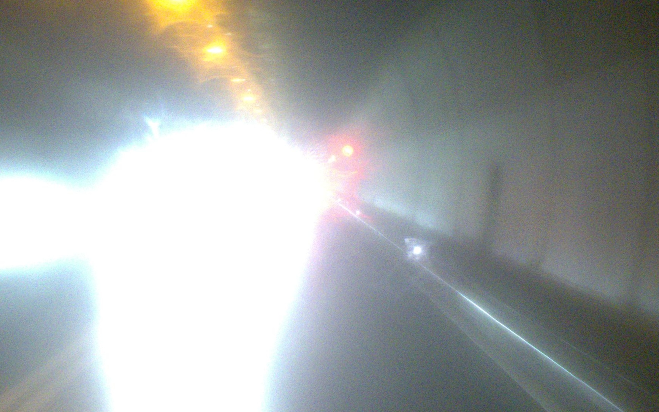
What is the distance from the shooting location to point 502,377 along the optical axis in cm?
1003

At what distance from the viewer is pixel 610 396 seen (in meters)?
8.36

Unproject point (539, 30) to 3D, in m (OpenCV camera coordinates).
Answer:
(2.88, -2.39, 17.87)

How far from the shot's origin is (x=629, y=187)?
1320 centimetres

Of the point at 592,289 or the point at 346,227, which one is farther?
the point at 346,227

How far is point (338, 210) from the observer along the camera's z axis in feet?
107

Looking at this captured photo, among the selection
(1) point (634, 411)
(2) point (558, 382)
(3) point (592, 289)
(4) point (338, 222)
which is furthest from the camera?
(4) point (338, 222)

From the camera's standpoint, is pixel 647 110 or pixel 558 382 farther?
pixel 647 110

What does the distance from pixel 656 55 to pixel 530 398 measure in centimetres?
472

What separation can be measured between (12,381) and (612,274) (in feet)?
23.8

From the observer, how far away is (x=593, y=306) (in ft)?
45.7

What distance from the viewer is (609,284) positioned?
13.7m

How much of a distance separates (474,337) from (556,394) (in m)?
3.85

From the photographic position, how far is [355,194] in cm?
3261

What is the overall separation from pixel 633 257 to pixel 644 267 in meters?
0.64

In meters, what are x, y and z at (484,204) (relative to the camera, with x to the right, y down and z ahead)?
(2.87, -0.02, 24.08)

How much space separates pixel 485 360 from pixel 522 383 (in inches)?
63.3

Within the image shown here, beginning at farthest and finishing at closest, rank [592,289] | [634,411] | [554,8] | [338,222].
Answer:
[338,222] → [554,8] → [592,289] → [634,411]

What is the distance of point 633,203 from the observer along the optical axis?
1317cm

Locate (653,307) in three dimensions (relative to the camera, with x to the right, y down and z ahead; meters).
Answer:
(2.99, 0.93, 12.05)

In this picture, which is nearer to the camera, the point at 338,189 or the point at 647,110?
the point at 647,110

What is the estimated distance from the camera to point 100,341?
1181 cm

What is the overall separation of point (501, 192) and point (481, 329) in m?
11.2
